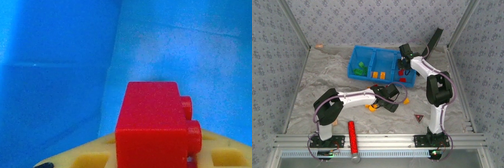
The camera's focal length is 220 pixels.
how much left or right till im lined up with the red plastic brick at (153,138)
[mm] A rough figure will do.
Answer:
left: 2 mm
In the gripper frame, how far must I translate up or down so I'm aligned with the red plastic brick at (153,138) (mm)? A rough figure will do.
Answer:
up: 29 mm
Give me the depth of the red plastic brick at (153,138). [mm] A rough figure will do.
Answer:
56 mm
